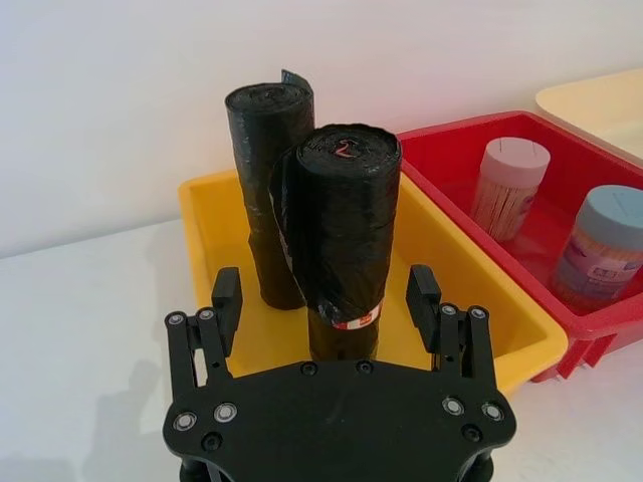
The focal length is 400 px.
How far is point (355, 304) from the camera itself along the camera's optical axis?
0.614ft

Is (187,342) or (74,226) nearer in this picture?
(187,342)

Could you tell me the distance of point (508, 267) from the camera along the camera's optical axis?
0.793 feet

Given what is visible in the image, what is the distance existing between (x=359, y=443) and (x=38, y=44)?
14.21 inches

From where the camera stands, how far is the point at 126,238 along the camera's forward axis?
39.1cm

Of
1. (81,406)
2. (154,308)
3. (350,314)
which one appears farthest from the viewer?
(154,308)

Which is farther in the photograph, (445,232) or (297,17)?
(297,17)

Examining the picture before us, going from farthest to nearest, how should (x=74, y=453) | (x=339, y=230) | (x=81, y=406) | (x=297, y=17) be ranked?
(x=297, y=17)
(x=81, y=406)
(x=74, y=453)
(x=339, y=230)

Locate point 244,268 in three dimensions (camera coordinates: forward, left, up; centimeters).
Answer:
(34.7, 6.8, -2.0)

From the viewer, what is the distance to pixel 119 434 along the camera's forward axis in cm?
24.4

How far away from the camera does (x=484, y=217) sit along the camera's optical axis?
1.160 feet

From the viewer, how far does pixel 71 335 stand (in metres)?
0.302

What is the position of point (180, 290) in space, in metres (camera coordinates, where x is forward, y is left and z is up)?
(0.334, 0.120, -0.038)

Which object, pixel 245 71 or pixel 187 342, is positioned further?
pixel 245 71

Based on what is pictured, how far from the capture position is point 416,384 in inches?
4.25

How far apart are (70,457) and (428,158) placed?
0.374 metres

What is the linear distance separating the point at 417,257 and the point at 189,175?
240 millimetres

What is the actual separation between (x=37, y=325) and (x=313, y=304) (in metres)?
0.255

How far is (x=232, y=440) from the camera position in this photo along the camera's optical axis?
0.094m

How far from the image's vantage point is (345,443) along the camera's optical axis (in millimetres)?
93

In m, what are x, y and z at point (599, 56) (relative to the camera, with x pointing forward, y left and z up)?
(0.495, -0.349, 0.239)

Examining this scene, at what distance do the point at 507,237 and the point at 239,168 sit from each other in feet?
0.837

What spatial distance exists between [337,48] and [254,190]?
0.218 metres
